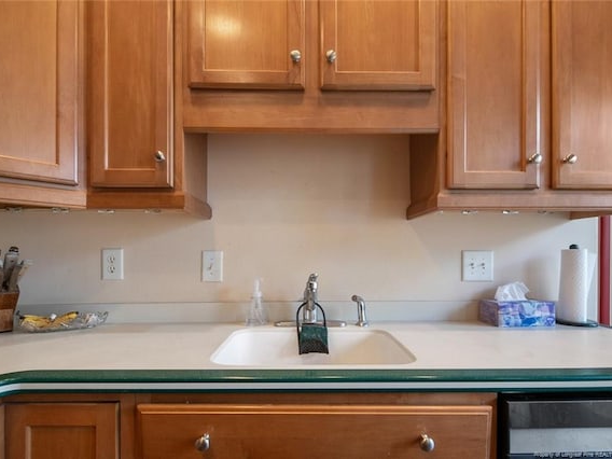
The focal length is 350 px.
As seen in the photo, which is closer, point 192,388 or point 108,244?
point 192,388

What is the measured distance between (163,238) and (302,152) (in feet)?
2.14

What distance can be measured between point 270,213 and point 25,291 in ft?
3.28

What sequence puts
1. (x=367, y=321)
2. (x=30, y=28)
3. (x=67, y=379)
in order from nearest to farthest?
(x=67, y=379), (x=30, y=28), (x=367, y=321)

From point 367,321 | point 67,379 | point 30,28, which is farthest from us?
point 367,321

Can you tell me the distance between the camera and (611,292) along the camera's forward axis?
2.11 metres

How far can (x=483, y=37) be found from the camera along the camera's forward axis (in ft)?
3.57

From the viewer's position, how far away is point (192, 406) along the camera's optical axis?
807 mm

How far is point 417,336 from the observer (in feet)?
3.82

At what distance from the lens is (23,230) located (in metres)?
1.39

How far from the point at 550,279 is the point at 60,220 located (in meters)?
1.97

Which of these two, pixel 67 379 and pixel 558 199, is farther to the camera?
pixel 558 199

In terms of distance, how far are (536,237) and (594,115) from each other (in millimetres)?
516

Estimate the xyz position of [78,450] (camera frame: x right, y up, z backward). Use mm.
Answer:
(-523, -509, -814)

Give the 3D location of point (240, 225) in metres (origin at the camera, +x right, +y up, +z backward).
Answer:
(-0.26, 0.02, -1.42)

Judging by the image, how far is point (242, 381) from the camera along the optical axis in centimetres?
80

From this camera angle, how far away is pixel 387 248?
1425 mm

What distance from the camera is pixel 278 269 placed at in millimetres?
1416

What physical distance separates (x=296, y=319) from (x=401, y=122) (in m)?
0.79

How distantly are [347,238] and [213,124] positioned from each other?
2.19 feet

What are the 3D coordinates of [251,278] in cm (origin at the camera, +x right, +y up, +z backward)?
(-22, -20, -141)

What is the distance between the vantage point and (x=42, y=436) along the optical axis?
2.66ft
